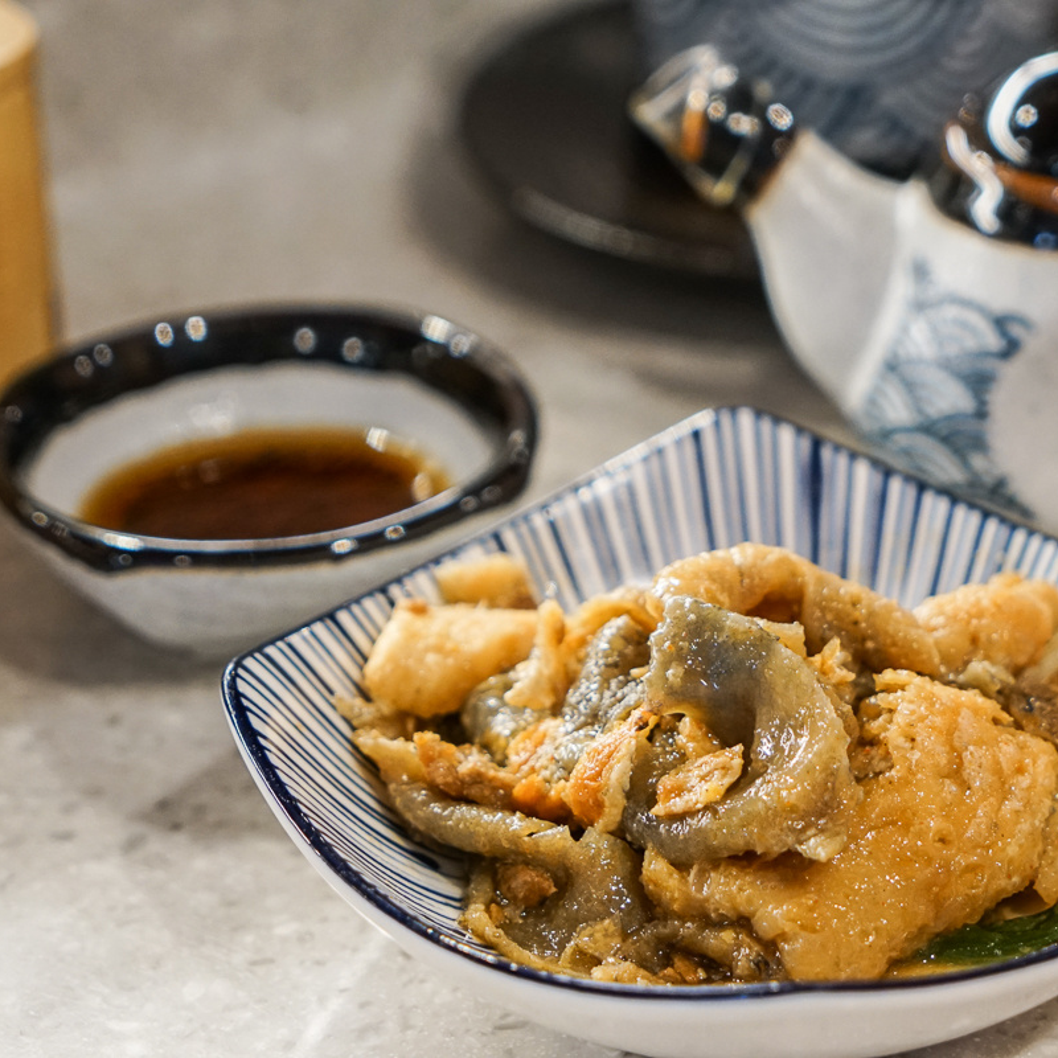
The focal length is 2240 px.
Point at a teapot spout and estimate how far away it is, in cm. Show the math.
Position in the image: (782, 204)
Endpoints: (680, 54), (870, 333)
Size in pixels = sqrt((870 - 680)**2 + (333 - 54)**2) = 338 px
Actual size ~ 5.5 cm
Distance from the camera = focal length * actual size / size in pixels = 2240 * 5.5 / 338 = 36.4 cm
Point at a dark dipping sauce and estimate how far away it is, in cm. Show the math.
Position in the image: (263, 486)
Endpoints: (86, 501), (441, 470)
Size in pixels = sqrt((441 - 86)**2 + (501 - 470)**2) = 356 px
Actual size ~ 5.9 cm
Distance from the camera = focal length * actual size / size in pixels = 2240 * 5.9 / 356 = 37.1 cm
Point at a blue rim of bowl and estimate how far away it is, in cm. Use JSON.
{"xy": [769, 987], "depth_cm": 23.6}
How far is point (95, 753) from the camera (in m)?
0.328
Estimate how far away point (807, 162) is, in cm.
36.7
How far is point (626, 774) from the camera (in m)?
0.265
